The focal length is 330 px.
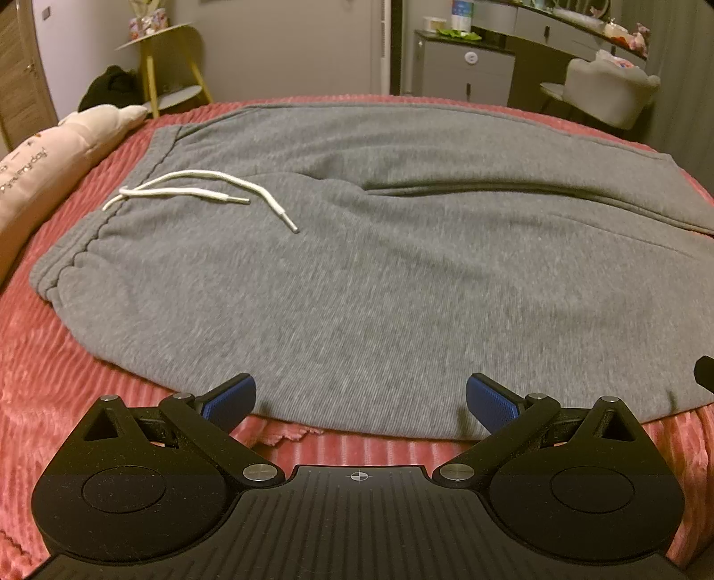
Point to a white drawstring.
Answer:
(201, 192)

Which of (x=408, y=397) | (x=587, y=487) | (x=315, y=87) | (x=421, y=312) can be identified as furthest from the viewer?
(x=315, y=87)

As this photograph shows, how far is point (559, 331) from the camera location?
19.6 cm

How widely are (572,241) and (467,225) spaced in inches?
3.93

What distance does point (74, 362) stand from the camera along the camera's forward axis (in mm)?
189

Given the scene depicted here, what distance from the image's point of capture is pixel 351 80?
1625mm

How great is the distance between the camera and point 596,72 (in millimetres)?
868

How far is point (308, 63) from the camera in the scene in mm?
1551

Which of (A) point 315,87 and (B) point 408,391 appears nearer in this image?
(B) point 408,391

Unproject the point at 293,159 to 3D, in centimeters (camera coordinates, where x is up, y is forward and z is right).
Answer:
(15.7, 34.8, -7.3)

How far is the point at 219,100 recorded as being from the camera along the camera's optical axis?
169.1cm

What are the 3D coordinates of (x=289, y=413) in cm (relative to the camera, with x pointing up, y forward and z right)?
(-6.1, 17.2, -3.7)

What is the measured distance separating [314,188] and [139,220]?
18.1 cm

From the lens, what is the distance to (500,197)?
299 millimetres

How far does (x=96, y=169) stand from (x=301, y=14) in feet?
5.331

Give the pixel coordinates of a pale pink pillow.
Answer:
(49, 165)

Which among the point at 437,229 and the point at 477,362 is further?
the point at 437,229

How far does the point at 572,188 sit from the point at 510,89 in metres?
1.343

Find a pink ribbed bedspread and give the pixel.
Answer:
(54, 366)

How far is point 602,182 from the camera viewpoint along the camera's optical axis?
0.307 metres
